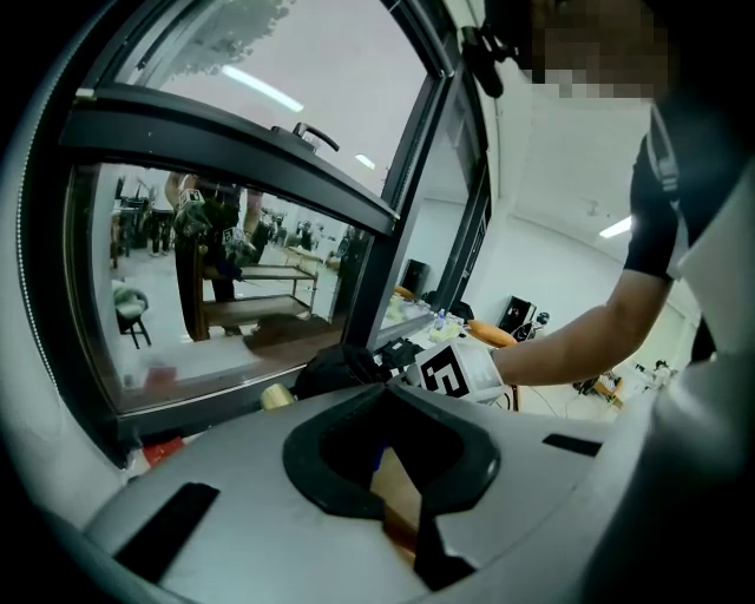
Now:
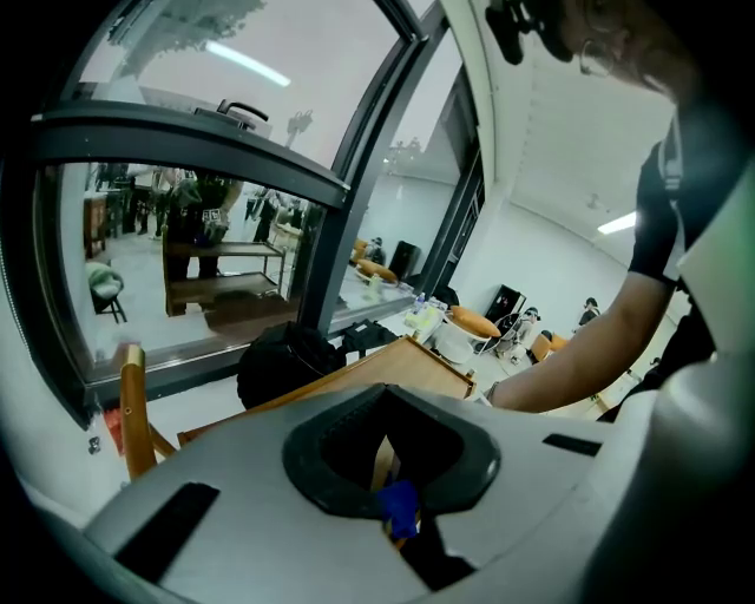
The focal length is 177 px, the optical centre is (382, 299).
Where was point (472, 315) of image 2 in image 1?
[489, 328]
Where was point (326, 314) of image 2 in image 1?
[373, 334]
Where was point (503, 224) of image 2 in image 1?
[509, 237]
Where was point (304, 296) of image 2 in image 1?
[350, 318]
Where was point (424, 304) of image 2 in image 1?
[445, 320]
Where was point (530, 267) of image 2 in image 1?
[537, 276]
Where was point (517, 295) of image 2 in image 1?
[527, 305]
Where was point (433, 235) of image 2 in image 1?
[447, 253]
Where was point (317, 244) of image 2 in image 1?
[365, 268]
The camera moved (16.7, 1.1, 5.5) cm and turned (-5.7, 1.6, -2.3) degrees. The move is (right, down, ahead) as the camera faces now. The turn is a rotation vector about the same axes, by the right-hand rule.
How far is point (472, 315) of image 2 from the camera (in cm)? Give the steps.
Match in image 1: (489, 328)
Lens distortion: too large to triangulate
Estimated depth ≈ 182.7 cm
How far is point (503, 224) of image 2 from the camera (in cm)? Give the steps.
Match in image 1: (509, 237)
Lens distortion: too large to triangulate
Estimated depth ≈ 281.3 cm
